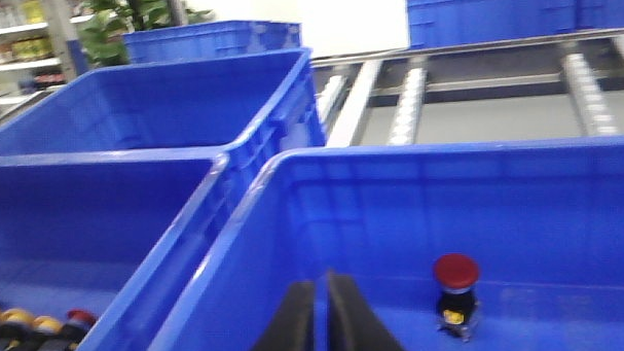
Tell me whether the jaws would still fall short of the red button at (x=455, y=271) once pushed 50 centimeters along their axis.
No.
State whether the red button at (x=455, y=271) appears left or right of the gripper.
That's right.
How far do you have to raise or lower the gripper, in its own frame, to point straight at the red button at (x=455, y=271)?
Move 15.4 centimeters down.
